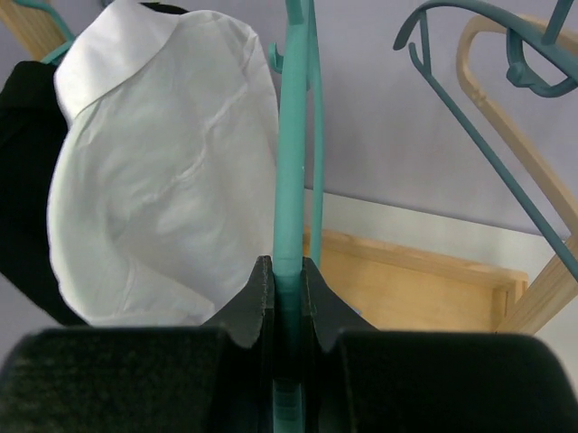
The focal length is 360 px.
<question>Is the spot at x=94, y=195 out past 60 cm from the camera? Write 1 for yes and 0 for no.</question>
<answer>0</answer>
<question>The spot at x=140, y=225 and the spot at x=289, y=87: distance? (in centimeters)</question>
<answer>22.6 cm</answer>
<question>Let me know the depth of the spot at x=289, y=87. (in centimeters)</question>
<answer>13.4 cm</answer>
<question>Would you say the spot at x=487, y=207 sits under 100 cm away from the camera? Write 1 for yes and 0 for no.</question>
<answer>1</answer>
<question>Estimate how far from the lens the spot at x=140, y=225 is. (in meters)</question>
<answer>0.309 m</answer>
